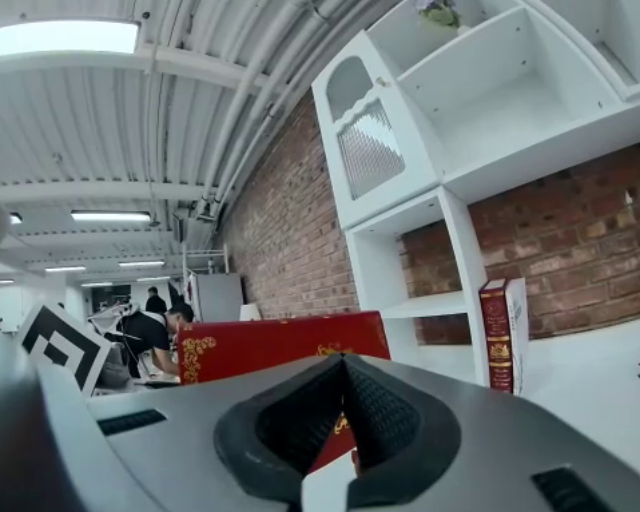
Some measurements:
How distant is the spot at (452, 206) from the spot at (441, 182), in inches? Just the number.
2.2
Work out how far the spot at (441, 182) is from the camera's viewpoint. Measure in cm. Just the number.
34.8
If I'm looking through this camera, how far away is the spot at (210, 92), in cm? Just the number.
141.8
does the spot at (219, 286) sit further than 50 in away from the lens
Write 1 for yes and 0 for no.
1
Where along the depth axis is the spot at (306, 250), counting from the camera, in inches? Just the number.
51.2
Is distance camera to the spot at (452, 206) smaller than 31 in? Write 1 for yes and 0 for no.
1
